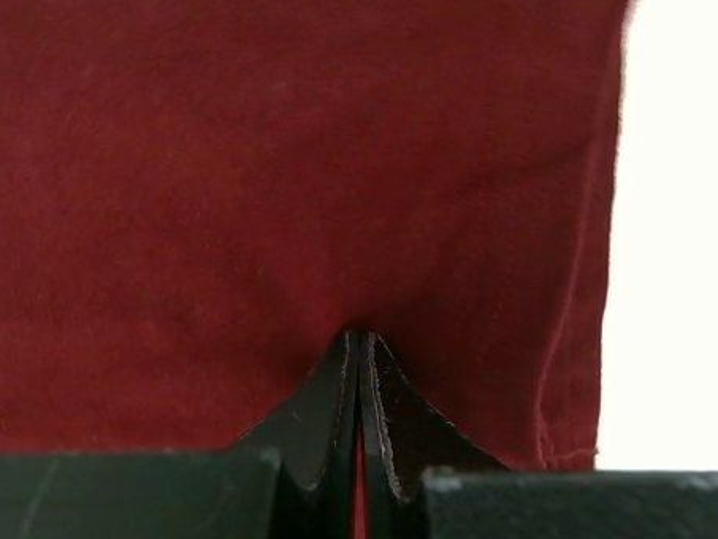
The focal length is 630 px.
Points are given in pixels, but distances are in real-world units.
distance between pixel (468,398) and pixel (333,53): 82 mm
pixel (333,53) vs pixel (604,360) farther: pixel (604,360)
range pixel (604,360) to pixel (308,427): 94 mm
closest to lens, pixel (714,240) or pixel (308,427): pixel (308,427)
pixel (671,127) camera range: 127 mm
